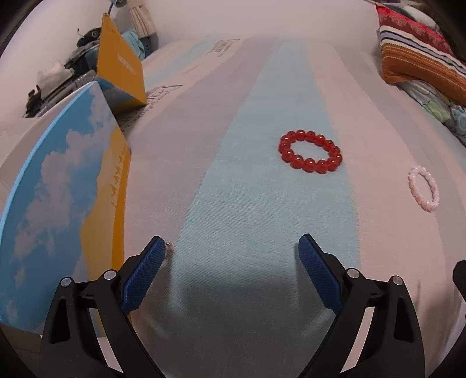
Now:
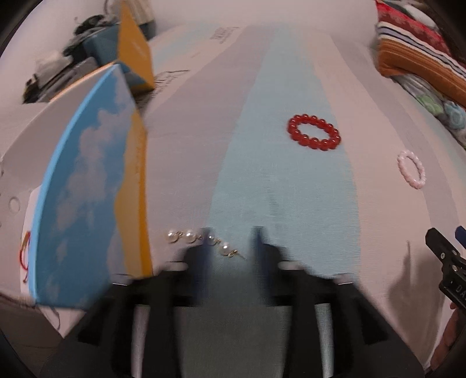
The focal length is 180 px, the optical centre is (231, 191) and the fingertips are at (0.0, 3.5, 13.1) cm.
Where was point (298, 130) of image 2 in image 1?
[291, 150]
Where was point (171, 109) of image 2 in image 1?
[157, 128]
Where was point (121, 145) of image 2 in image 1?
[95, 167]
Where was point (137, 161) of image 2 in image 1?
[115, 183]
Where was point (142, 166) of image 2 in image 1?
[121, 188]
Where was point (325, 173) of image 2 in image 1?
[321, 202]
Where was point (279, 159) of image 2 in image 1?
[265, 186]
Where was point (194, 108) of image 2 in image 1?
[179, 127]
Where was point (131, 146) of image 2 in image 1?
[108, 167]
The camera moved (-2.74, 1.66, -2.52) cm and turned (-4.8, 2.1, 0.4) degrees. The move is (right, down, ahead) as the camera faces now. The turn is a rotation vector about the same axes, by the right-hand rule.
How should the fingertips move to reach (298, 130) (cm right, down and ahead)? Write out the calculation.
Same point in image 1: (291, 150)
Lens distortion: too large to triangulate
Depth by eye ≈ 20.9 cm
Right of the camera ≈ 8.5 cm
Down from the camera ≈ -7.8 cm
From the fingertips = (right, down, depth) - fingertips = (8.5, -7.8, 20.9) - (0.0, 3.5, 13.1) = (8.5, -11.3, 7.8) cm
Between the fingers? no
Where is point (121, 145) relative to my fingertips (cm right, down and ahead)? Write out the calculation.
Same point in image 1: (95, 167)
Lens distortion: too large to triangulate
Depth by eye ≈ 14.0 cm
Right of the camera ≈ -10.2 cm
Down from the camera ≈ -4.3 cm
From the fingertips = (right, down, depth) - fingertips = (-10.2, -4.3, 14.0) - (0.0, 3.5, 13.1) = (-10.2, -7.8, 0.9) cm
Between the fingers? no
